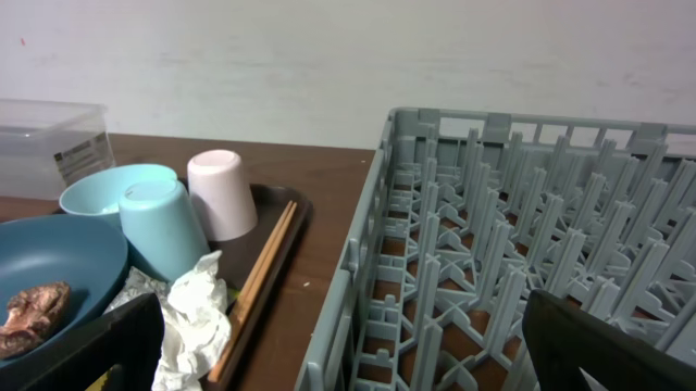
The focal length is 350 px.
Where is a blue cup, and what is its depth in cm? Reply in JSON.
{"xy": [163, 231], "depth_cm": 30.8}
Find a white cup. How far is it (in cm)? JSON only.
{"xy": [219, 184], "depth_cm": 35.7}
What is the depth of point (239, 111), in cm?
62.8
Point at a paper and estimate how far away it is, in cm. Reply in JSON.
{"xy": [194, 300], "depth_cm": 27.4}
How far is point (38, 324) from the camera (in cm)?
27.3
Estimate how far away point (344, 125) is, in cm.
61.1
